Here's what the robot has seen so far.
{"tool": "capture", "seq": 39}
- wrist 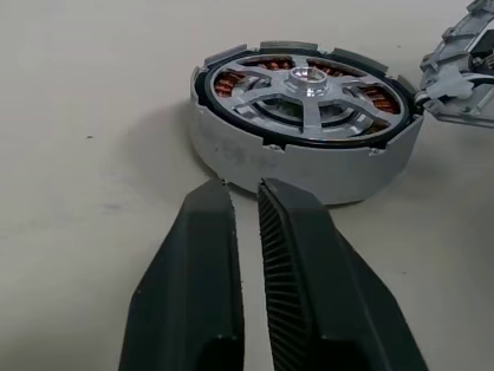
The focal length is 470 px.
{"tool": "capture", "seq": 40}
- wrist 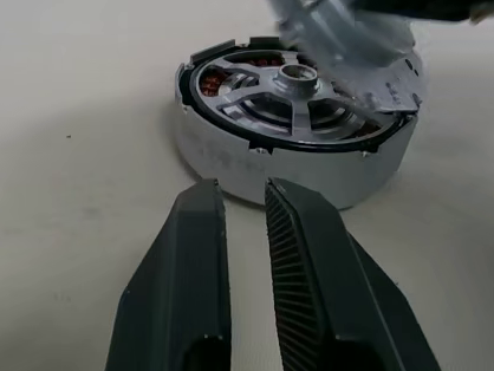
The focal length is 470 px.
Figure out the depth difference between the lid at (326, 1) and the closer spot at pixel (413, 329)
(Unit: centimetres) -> 7.1 centimeters
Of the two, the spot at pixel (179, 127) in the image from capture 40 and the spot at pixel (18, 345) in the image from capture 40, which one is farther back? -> the spot at pixel (179, 127) in the image from capture 40
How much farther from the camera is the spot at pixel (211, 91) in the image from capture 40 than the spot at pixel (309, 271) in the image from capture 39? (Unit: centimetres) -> 11.0 centimeters
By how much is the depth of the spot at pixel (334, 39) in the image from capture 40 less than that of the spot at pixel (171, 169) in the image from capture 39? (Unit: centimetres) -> 4.1 centimeters
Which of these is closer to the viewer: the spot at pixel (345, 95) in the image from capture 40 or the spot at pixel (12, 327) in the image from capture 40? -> the spot at pixel (12, 327) in the image from capture 40
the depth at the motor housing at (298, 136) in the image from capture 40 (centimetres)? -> 16.0 centimeters
